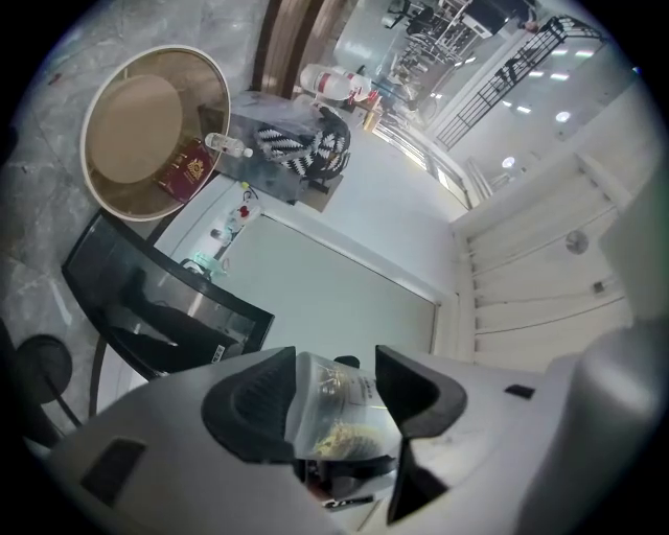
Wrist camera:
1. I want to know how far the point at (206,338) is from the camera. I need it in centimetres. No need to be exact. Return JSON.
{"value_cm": 36}
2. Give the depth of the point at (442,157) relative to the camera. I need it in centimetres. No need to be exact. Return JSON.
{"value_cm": 427}
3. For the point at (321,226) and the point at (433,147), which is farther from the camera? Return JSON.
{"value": "point at (433,147)"}
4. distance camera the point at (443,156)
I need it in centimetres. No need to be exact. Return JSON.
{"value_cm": 422}
